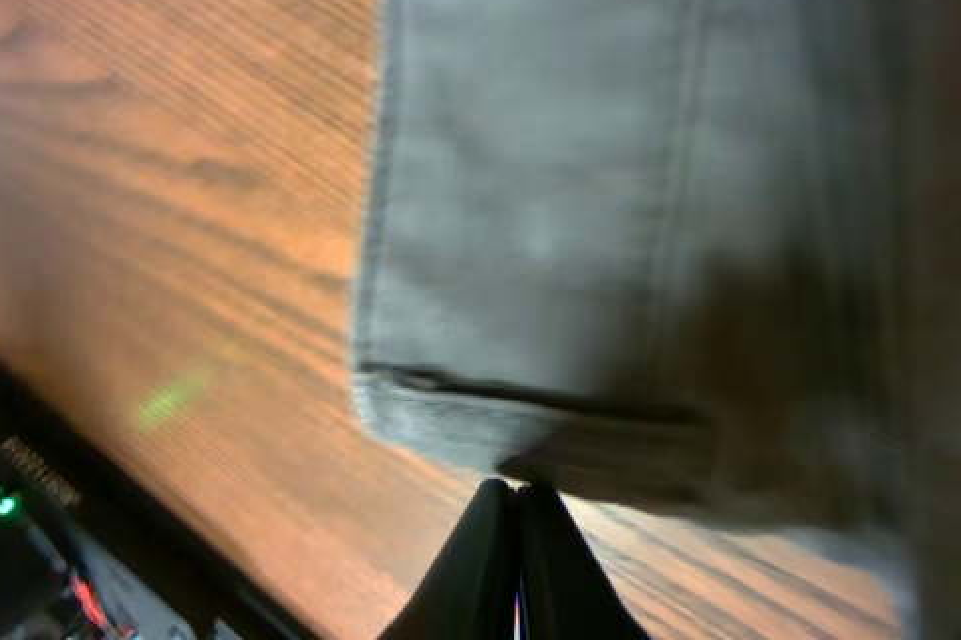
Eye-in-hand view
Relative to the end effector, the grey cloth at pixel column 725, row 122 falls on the right.
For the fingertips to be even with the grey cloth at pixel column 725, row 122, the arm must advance 1.1 cm.
